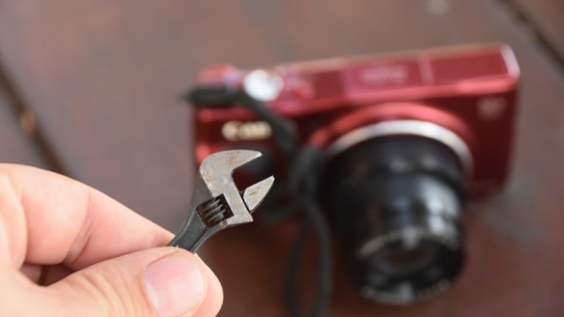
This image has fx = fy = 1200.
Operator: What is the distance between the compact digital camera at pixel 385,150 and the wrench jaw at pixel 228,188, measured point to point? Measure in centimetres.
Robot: 9.4
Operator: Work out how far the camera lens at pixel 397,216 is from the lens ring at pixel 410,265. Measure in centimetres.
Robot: 2.8
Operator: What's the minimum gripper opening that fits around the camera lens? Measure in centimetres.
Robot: 5.0
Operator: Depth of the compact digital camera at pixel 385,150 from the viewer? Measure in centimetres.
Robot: 36.3
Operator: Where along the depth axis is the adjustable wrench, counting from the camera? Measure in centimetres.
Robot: 28.0
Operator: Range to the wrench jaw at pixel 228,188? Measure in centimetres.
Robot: 28.0
